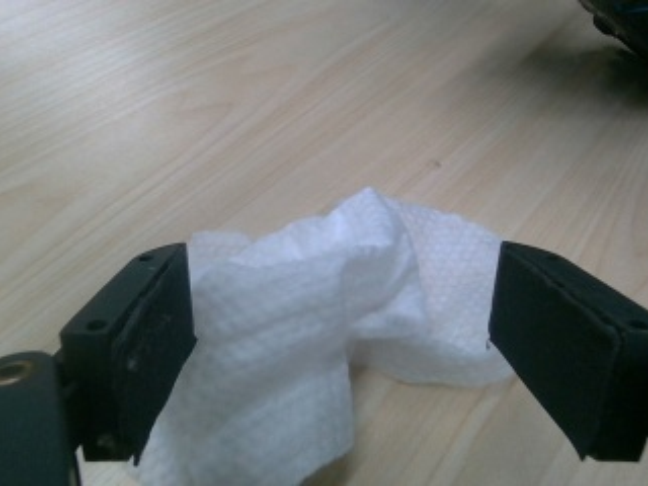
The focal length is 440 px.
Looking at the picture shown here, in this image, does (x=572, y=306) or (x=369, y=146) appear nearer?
(x=572, y=306)

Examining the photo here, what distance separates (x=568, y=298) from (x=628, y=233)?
5.24 inches

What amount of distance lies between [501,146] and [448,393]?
4.47 inches

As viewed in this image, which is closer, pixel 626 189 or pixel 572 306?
pixel 572 306

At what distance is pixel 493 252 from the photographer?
157 millimetres

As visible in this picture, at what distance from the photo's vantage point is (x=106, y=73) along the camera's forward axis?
19.9 cm

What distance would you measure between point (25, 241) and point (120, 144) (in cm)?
5.4

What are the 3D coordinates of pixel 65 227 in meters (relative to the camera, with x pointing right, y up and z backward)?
(-0.093, 0.005, -0.152)

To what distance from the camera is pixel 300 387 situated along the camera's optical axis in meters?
0.109

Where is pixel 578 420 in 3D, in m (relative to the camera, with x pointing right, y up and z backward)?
(0.037, -0.026, -0.066)

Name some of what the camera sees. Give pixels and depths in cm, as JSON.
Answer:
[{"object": "crumpled white wipe", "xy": [329, 312], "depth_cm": 10.7}]

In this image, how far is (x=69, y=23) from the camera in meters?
0.218

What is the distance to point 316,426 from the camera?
10.7 cm

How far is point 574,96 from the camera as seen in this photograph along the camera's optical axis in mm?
220

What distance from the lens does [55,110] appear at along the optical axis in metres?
0.183

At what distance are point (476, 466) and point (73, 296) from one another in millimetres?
132

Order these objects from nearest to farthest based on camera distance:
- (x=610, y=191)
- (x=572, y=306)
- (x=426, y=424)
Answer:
1. (x=572, y=306)
2. (x=426, y=424)
3. (x=610, y=191)

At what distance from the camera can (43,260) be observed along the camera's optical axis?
0.144 meters
